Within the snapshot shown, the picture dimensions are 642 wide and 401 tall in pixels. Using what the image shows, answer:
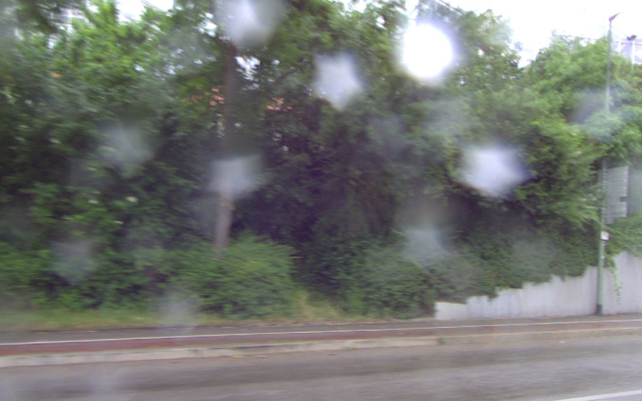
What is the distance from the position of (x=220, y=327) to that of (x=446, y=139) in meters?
7.11

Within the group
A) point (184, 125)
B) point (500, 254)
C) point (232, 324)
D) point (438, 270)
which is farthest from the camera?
point (500, 254)

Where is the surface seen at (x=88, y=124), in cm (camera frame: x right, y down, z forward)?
(-525, -167, 1308)

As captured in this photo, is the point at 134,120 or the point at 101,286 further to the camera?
the point at 134,120

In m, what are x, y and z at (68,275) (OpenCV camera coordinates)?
(-5.74, 1.62, 12.86)

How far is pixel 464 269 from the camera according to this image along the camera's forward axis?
1544 cm

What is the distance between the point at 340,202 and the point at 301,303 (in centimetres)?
386

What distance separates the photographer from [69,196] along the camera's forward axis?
1455 centimetres

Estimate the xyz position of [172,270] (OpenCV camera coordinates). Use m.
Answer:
(-3.57, 1.60, 13.85)

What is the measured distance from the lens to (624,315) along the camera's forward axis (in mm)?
15882

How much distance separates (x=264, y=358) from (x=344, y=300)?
6.32 meters

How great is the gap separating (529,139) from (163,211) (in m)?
9.06

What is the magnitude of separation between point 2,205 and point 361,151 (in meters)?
9.33

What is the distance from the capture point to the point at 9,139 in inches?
578

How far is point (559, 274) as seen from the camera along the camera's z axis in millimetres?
17305

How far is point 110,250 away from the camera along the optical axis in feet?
42.8

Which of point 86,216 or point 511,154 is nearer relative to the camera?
point 86,216

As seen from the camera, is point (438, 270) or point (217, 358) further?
point (438, 270)

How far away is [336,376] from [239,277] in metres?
4.47

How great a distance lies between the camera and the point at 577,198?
56.6 feet

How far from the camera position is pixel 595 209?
58.7ft

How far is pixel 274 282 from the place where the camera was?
42.8ft

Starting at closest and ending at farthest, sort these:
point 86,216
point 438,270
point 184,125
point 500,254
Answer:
point 86,216, point 184,125, point 438,270, point 500,254
